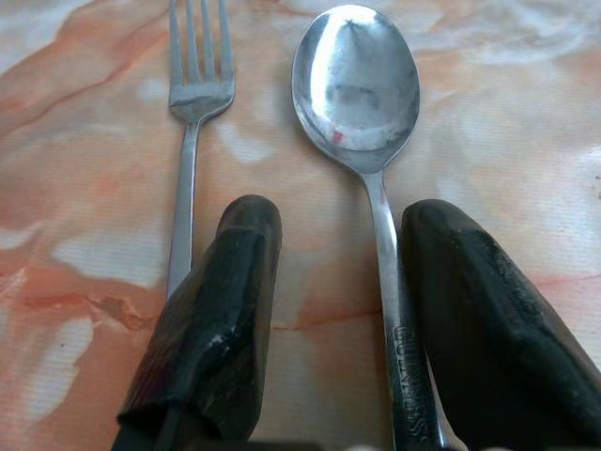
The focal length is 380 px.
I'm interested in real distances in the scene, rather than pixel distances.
line length point 388,304 to point 451,210:
2.7cm
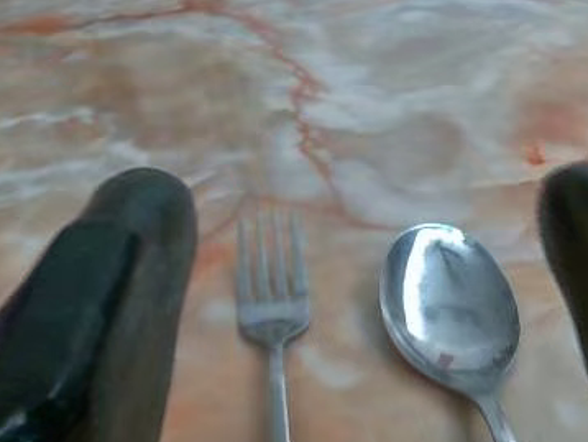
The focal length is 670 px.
line length point 398,278 to the fork at 271,363:
4.5cm
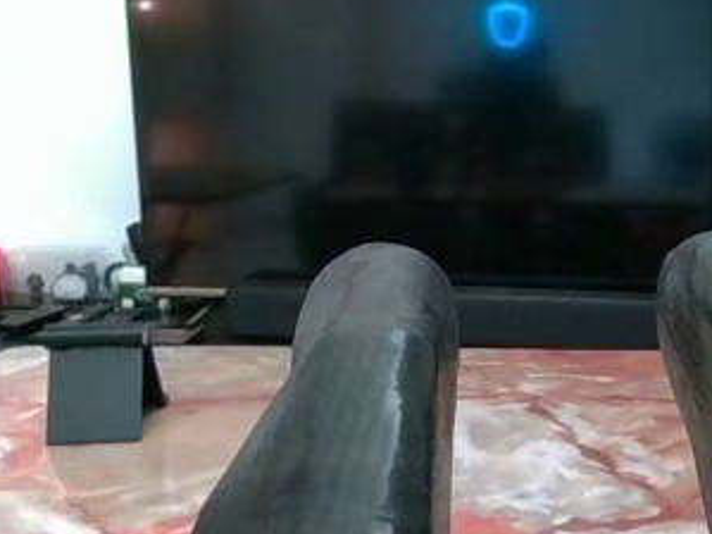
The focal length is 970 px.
line length point 698,318 to point 275,427:
4.1cm
